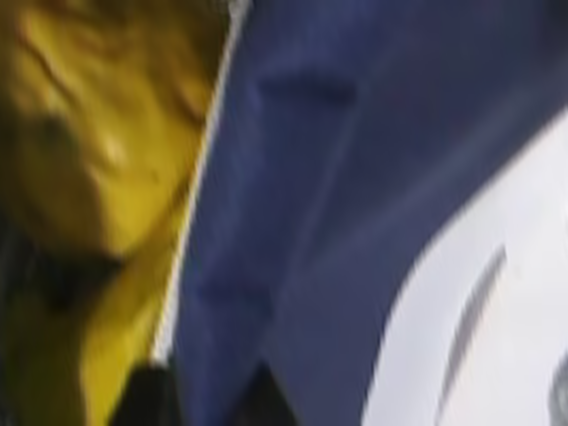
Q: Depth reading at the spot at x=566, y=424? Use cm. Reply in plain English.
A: Close to 32.5 centimetres.
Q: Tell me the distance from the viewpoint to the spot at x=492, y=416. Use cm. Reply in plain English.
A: It's 32.9 centimetres away.
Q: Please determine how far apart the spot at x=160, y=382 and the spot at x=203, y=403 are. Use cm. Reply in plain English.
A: 0.8 centimetres or so.
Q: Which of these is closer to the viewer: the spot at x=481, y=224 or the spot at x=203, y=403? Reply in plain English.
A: The spot at x=203, y=403, it seems.
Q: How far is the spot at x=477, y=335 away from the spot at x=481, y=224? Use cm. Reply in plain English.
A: roughly 3.5 centimetres
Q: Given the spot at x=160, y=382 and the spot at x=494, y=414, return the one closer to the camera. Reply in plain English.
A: The spot at x=160, y=382 is closest.
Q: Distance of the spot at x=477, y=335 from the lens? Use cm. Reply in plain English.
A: Approximately 33.0 centimetres.
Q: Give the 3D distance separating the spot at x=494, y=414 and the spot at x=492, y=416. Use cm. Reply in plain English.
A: The distance is about 0.1 centimetres.
